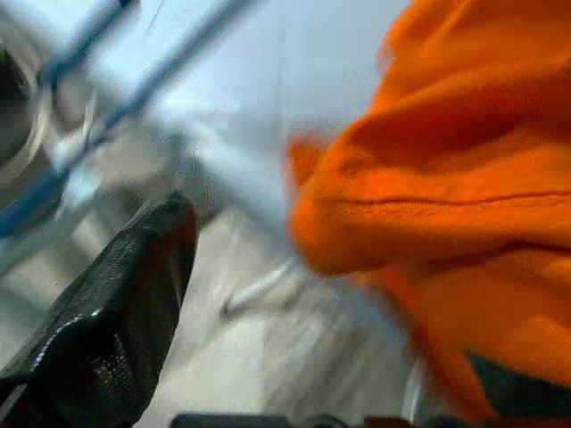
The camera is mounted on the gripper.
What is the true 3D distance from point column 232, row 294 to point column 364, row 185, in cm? 89 cm or so.
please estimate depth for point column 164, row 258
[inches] About 3 in.
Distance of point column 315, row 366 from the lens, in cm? Roughly 85 cm from the viewpoint.
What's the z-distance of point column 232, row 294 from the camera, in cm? 93 cm from the camera.
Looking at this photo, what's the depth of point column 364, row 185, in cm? The depth is 8 cm.
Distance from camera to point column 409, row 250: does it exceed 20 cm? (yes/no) No
